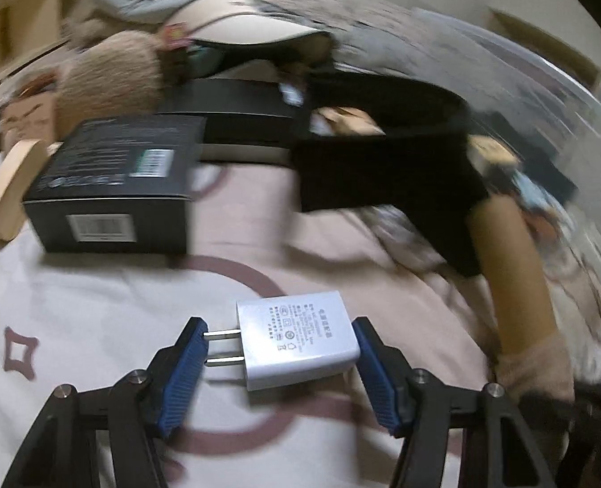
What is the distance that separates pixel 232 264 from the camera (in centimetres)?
14.7

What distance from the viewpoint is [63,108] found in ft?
0.527

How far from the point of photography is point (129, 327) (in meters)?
0.106

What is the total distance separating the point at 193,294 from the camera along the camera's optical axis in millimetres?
129

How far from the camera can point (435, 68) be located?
2.411 ft

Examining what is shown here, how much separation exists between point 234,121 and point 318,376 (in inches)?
7.12

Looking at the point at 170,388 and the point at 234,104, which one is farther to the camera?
the point at 234,104

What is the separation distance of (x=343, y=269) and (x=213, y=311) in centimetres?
7.7

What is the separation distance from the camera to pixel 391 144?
12.4 cm

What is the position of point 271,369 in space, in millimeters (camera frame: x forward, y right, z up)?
(91, -10, -45)

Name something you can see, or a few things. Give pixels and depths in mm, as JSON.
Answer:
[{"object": "patterned bedsheet", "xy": [56, 304], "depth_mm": 97}, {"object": "cap", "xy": [243, 23], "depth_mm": 225}, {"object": "beige plush toy", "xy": [114, 77], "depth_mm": 166}, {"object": "white wall charger", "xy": [299, 342], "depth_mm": 99}, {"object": "black box", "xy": [114, 188], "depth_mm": 108}, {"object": "black cloth container", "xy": [386, 157], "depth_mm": 129}]

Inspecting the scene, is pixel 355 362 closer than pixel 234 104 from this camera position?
Yes

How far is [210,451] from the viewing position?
79mm

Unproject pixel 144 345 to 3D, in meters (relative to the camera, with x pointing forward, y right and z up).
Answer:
(0.102, -0.069, -0.045)

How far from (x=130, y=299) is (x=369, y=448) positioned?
135 millimetres

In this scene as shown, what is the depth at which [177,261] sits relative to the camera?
0.139m

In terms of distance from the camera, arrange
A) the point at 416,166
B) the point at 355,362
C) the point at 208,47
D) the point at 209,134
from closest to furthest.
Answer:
the point at 355,362 < the point at 416,166 < the point at 209,134 < the point at 208,47
